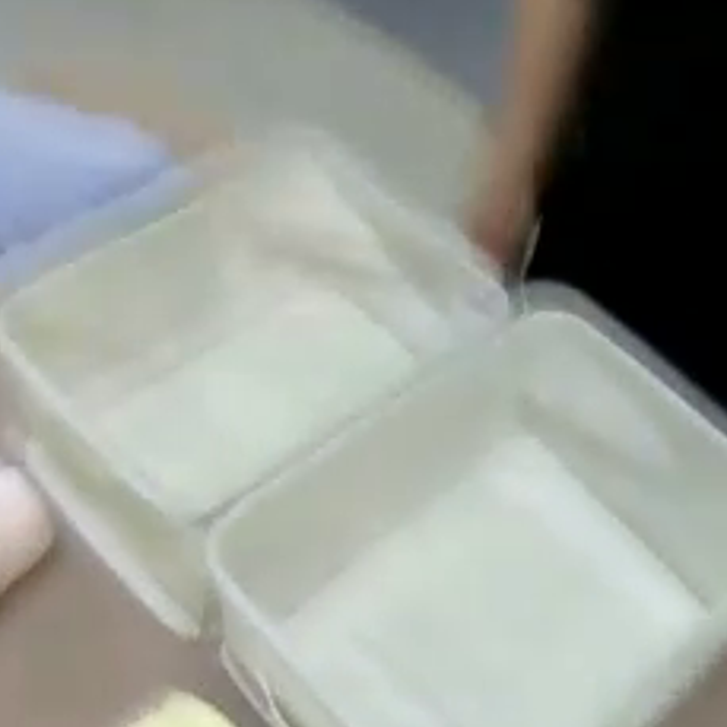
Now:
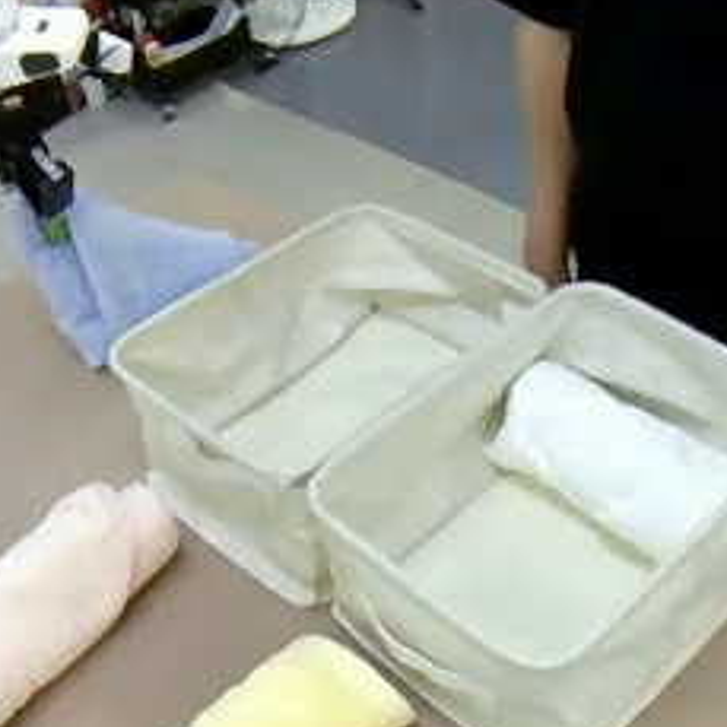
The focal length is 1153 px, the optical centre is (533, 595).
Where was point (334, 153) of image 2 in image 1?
[280, 11]
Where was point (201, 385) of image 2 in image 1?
[95, 351]
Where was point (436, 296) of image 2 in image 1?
[380, 274]
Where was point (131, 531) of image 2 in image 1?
out of view
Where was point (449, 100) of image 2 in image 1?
out of view
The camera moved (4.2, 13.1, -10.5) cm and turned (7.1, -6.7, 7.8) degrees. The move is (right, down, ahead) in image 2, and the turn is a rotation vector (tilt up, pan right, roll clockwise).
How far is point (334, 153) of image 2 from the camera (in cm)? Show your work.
In image 1: (280, 11)
Lens distortion: too large to triangulate
Depth ≈ 273.6 cm
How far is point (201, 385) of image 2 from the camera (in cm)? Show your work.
In image 1: (95, 351)
Lens distortion: too large to triangulate
Depth ≈ 88.8 cm
